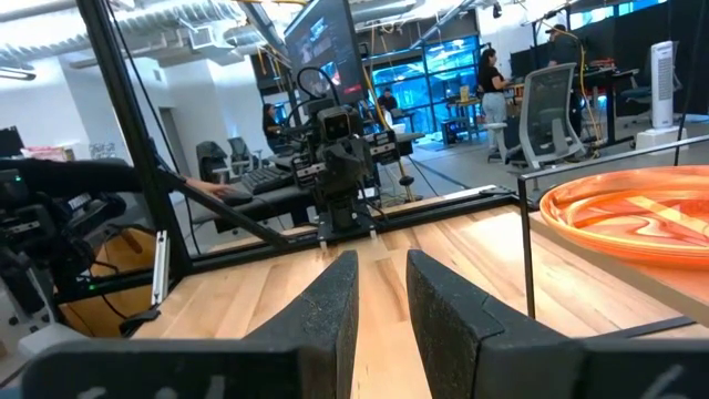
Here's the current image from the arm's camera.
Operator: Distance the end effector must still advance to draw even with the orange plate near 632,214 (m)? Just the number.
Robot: 0.137
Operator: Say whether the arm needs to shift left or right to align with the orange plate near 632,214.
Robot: right
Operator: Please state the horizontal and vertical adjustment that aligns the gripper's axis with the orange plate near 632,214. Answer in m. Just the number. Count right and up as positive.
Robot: [0.186, -0.040]
